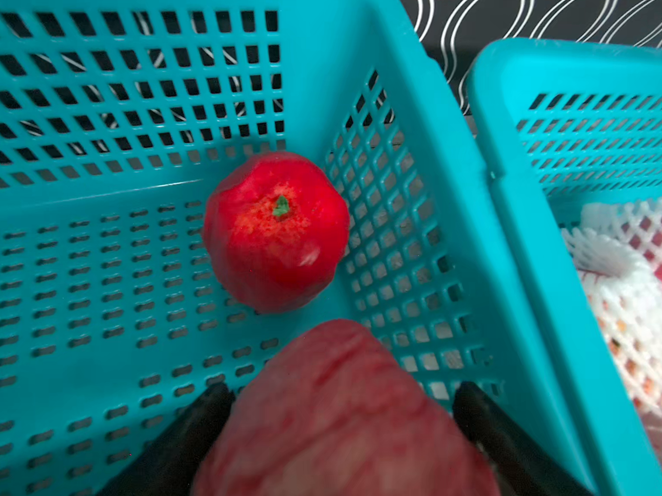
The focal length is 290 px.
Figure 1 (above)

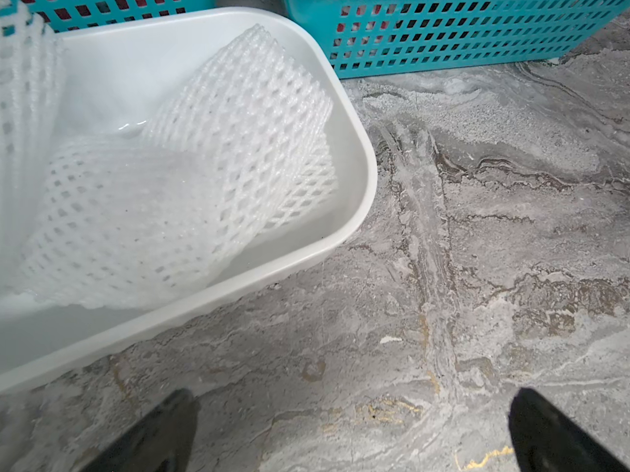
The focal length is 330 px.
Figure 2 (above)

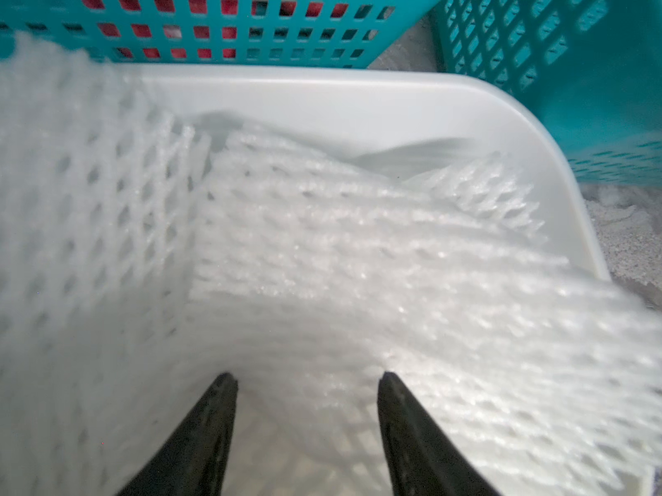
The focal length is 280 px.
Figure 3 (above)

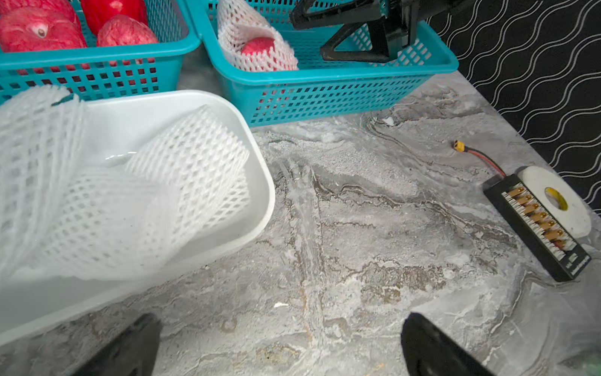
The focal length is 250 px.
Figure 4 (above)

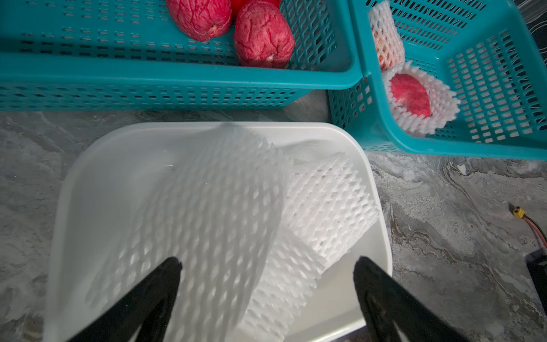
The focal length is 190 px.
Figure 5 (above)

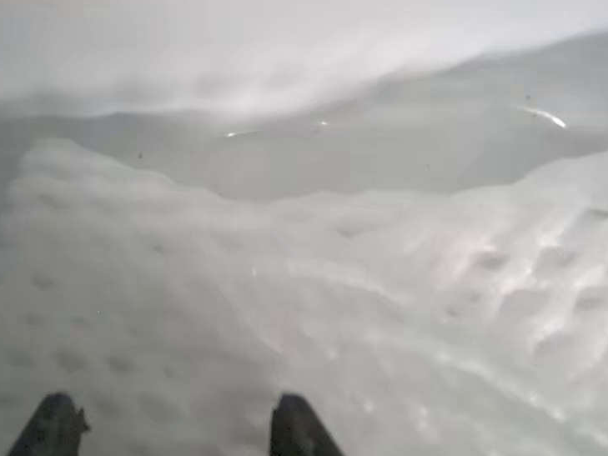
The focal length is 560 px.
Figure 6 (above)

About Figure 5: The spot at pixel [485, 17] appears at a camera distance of 32.1 centimeters.
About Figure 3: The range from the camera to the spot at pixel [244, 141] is 9.8 centimeters.
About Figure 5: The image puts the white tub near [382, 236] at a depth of 17.6 centimeters.
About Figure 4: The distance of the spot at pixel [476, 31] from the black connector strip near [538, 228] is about 45.2 centimeters.
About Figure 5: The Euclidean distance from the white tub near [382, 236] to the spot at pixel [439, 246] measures 18.3 centimeters.
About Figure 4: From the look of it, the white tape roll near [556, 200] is 47.1 centimeters from the camera.
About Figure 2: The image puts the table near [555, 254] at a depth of 23.3 centimeters.
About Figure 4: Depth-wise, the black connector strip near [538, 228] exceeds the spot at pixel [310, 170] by 5.5 centimeters.
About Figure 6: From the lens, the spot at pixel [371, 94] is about 12.2 centimeters away.
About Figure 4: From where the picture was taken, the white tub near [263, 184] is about 23.1 centimeters away.
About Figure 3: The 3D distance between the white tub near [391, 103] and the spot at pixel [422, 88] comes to 1.2 centimeters.
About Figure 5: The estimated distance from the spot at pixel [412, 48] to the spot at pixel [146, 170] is 46.8 centimeters.
